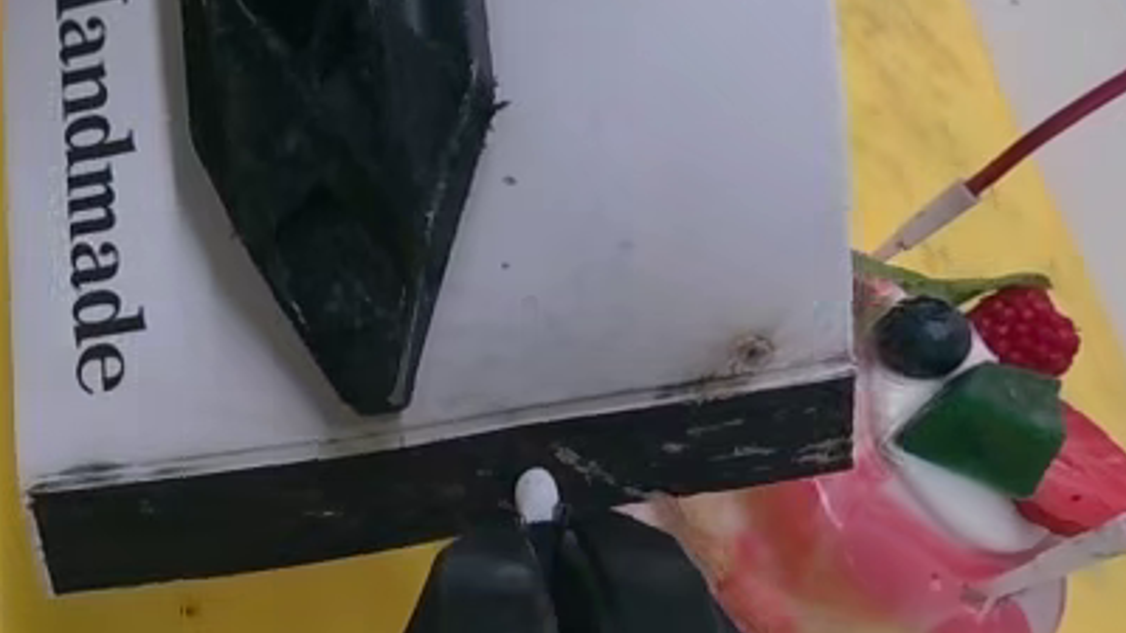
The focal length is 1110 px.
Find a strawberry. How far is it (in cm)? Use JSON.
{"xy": [1020, 322], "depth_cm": 19.0}
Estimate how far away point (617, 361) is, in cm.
10.2
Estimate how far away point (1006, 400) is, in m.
0.171
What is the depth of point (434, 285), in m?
0.104
